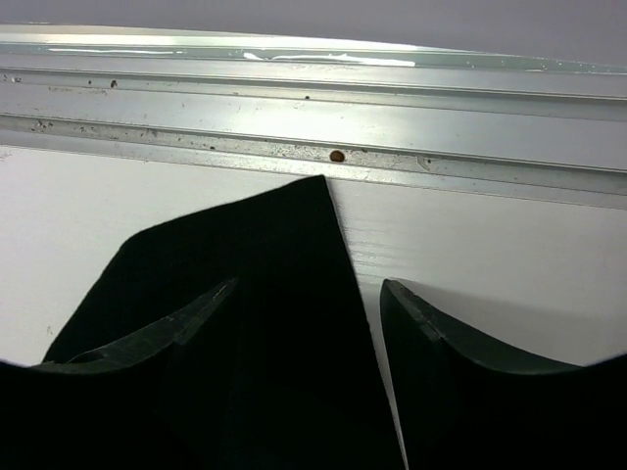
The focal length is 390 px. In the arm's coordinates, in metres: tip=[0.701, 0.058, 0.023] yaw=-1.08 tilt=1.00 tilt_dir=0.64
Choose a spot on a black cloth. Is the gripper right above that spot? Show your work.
Black cloth: at (284, 392)
Where the gripper would land: (315, 287)
Offset right in the picture ≈ -0.014 m
Offset up in the picture ≈ -0.043 m
Picture right, in the arm's axes = (cos(yaw), sin(yaw)) = (cos(-1.08), sin(-1.08)) = (0.471, -0.882)
Picture up, in the arm's axes = (-sin(yaw), cos(yaw)) = (0.882, 0.471)
Move = offset right × picture right + offset up × picture up = -0.014 × (0.471, -0.882) + (-0.043) × (0.882, 0.471) = (-0.045, -0.008) m
Goal = tip + move = (0.701, 0.058) + (-0.045, -0.008) = (0.656, 0.050) m
Distance to move = √((-0.045)² + (-0.008)²) = 0.046 m
Lined up (within 0.02 m)? 0.046 ≥ 0.02, so no
